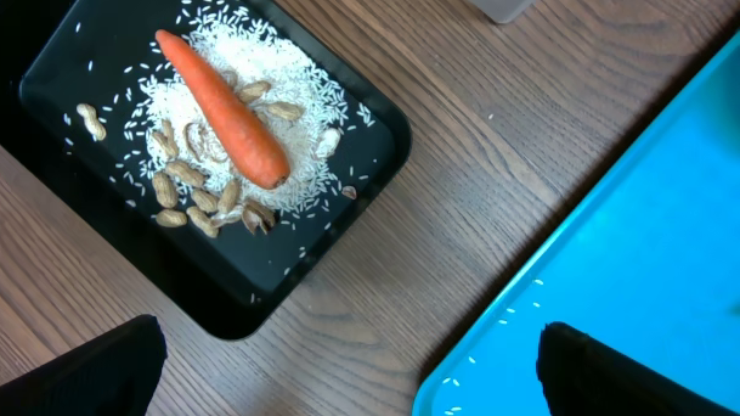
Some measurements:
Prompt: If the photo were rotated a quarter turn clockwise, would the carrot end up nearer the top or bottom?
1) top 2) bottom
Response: 1)

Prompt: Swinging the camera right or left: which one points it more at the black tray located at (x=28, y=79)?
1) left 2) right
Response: 1)

